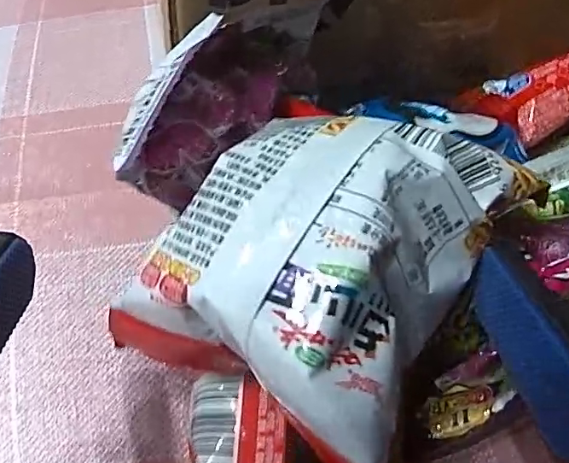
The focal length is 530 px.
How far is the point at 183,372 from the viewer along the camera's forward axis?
20.7 centimetres

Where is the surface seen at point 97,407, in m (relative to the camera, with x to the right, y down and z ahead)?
(-0.072, 0.074, 0.195)

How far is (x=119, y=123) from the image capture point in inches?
11.07

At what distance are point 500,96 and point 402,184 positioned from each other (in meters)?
0.124

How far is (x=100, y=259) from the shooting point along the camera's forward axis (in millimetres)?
233

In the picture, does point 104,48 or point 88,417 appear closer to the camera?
point 88,417

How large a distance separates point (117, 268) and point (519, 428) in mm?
187

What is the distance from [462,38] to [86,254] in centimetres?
20.2

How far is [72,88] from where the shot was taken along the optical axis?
29.5cm

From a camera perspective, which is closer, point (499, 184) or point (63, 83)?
point (499, 184)

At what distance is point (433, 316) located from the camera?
0.482ft

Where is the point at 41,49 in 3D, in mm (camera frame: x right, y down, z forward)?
(-167, -118, 316)

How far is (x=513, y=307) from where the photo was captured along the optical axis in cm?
10.3

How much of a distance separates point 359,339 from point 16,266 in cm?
8.1

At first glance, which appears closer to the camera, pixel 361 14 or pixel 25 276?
pixel 25 276

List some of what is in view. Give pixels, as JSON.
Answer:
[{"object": "white noodle bag", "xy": [317, 236]}]

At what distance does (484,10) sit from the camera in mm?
212

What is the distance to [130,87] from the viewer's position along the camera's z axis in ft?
0.974
